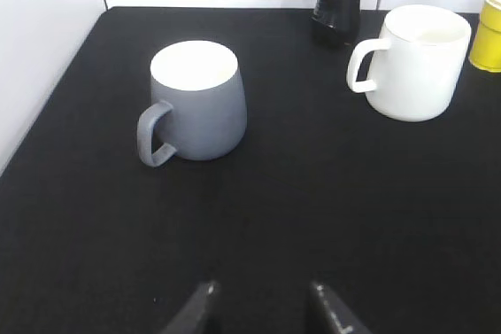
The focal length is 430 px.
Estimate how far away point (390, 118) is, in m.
0.452
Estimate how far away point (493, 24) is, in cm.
48.1
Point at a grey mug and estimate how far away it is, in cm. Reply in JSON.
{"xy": [195, 101], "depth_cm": 36.9}
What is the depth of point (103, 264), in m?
0.332
